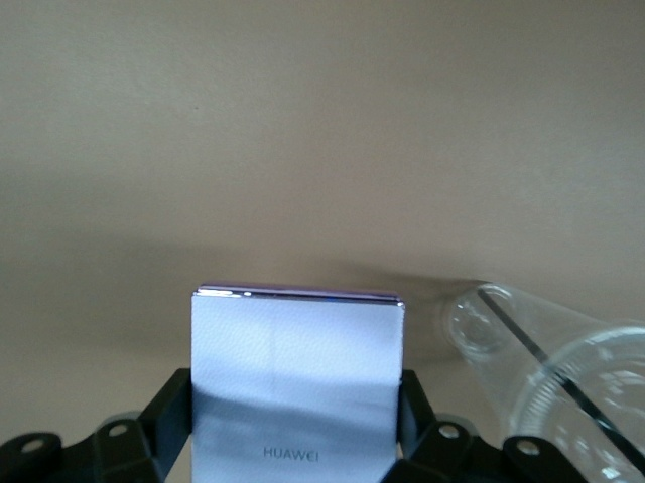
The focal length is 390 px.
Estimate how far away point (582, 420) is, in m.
0.175
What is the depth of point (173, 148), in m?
0.283
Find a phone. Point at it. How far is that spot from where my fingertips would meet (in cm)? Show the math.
Where the fingertips would meet: at (299, 384), depth ≈ 16.4 cm
Phone: at (296, 371), depth ≈ 13.4 cm
Ahead = object depth − fingertip depth = 13.4 − 16.4 = -3.0 cm
Right of the fingertips ≈ 0.1 cm
Down from the fingertips ≈ -1.5 cm
Total distance = √(ahead² + right² + down²) = √((-3.0)² + 0.1² + (-1.5)²) = 3.4 cm
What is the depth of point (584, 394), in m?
0.175
